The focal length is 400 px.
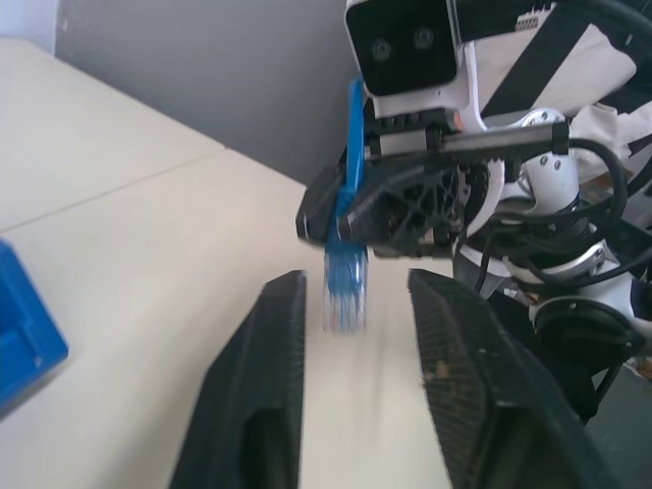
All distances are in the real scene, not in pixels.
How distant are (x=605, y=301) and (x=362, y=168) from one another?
0.743ft

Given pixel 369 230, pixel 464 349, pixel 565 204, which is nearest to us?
pixel 464 349

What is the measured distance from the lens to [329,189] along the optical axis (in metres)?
0.14

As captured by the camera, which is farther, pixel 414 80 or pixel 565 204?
pixel 565 204

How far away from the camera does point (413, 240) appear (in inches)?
6.21

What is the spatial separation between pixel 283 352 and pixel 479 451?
35mm

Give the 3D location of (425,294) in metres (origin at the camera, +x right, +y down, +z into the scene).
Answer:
(0.021, 0.011, 0.087)

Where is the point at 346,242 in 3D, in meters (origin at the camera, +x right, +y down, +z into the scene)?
(0.007, -0.001, 0.132)

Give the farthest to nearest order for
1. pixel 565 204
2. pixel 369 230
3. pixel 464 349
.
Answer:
1. pixel 565 204
2. pixel 369 230
3. pixel 464 349

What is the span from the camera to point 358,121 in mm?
159

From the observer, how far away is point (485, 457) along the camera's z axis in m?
0.06

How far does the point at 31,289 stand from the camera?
23.0 cm

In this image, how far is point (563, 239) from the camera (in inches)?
10.31

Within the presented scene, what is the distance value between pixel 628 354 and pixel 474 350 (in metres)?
0.28

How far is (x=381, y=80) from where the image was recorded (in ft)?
0.54

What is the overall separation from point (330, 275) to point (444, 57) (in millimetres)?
96

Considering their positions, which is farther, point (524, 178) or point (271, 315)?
point (524, 178)

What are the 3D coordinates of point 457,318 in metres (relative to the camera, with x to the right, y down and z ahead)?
(0.024, 0.013, 0.073)

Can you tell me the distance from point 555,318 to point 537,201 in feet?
0.30

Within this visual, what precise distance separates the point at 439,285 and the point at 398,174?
0.07 metres

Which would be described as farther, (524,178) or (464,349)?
(524,178)

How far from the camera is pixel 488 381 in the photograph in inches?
2.41

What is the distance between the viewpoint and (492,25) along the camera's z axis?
6.08 inches
